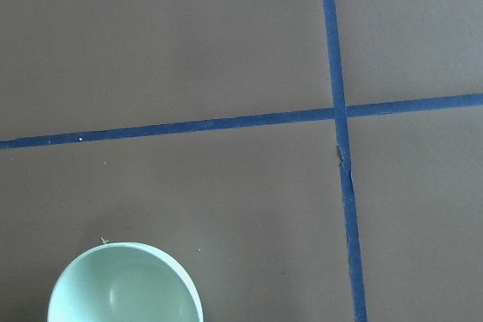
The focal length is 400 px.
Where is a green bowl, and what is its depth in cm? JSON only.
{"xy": [119, 283], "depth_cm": 37.1}
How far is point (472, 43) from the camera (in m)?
0.333
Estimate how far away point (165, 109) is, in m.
0.385
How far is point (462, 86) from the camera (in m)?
0.333
